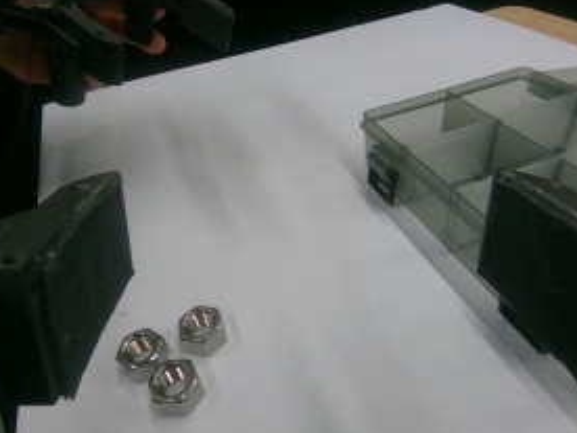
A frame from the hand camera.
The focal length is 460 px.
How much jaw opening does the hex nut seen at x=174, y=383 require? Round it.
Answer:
Close to 2 centimetres.
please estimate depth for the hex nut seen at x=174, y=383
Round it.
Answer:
The depth is 21 centimetres.
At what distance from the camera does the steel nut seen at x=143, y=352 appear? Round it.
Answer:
Estimated at 22 centimetres.
